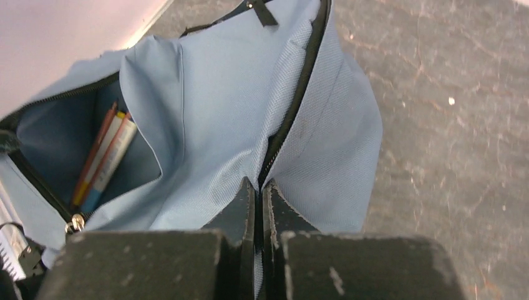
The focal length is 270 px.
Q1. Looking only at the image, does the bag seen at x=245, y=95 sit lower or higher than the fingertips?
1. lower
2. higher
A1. 2. higher

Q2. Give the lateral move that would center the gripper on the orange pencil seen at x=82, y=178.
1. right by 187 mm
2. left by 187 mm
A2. 2. left by 187 mm

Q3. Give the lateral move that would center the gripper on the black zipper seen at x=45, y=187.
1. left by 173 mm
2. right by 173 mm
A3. 1. left by 173 mm

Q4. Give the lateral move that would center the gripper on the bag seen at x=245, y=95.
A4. left by 12 mm

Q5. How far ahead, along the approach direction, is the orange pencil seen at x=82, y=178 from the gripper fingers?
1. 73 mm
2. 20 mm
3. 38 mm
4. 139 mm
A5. 1. 73 mm

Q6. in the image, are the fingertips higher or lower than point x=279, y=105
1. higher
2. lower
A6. 2. lower

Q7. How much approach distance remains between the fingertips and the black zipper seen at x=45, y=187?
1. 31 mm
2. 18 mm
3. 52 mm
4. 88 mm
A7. 1. 31 mm

